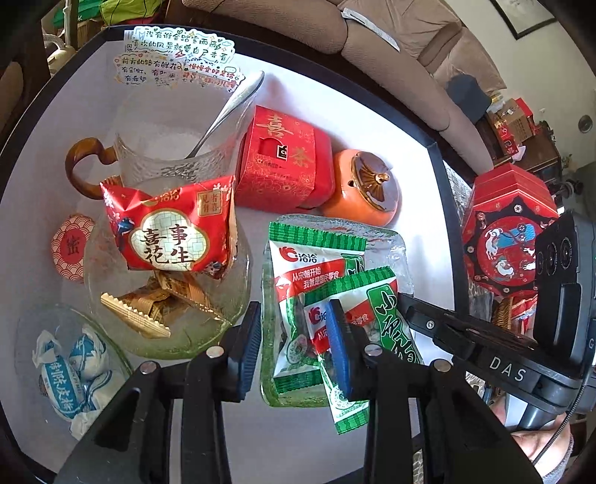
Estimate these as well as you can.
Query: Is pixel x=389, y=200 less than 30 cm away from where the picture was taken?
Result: yep
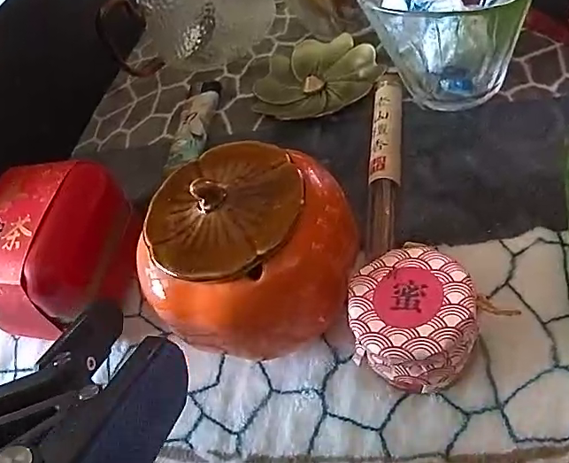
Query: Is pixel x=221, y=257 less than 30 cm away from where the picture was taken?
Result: yep
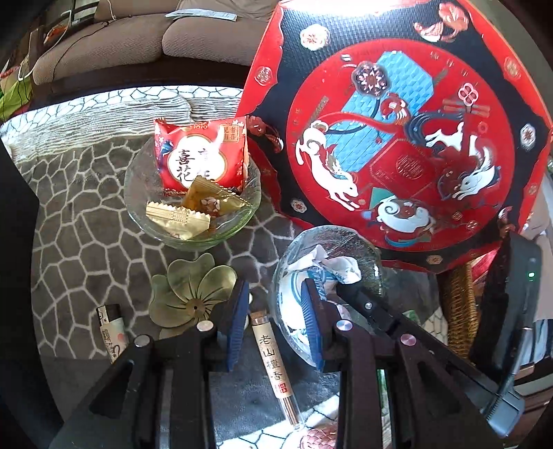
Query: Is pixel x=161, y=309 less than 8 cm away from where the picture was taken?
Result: nope
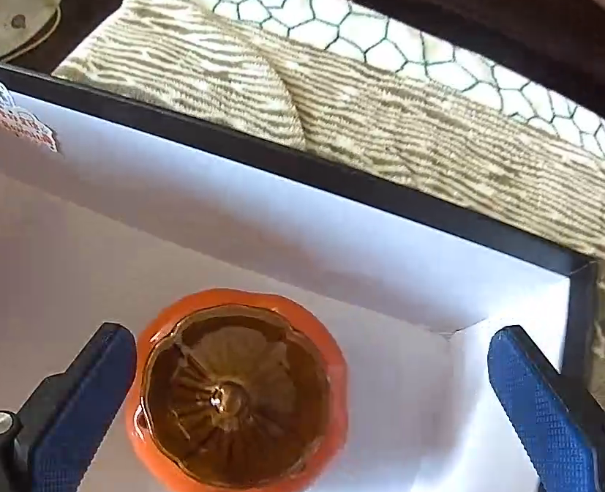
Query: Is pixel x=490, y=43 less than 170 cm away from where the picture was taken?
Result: yep
